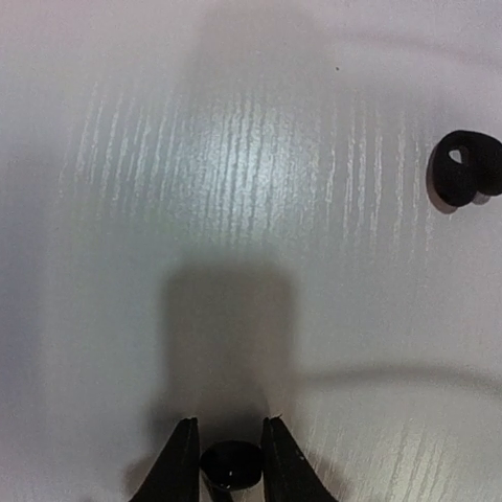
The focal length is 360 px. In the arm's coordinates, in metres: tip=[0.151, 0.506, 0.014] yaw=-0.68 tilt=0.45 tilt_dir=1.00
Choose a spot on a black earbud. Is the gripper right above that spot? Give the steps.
Black earbud: pixel (471, 162)
Where the gripper would land: (229, 433)
Gap right in the image ≈ 0.074 m
Gap up in the image ≈ 0.077 m
Image right, in the arm's axes = (cos(yaw), sin(yaw)) = (cos(-0.68), sin(-0.68)) = (0.778, -0.629)
Image up, in the arm's axes = (-sin(yaw), cos(yaw)) = (0.629, 0.778)
Move = gap right × image right + gap up × image up = 0.074 × (0.778, -0.629) + 0.077 × (0.629, 0.778) = (0.106, 0.013) m
New position = tip + move = (0.151, 0.506) + (0.106, 0.013) = (0.257, 0.519) m
Distance to move = √(0.106² + 0.013²) = 0.107 m
Lined up (within 0.02 m)? 0.107 ≥ 0.02, so no
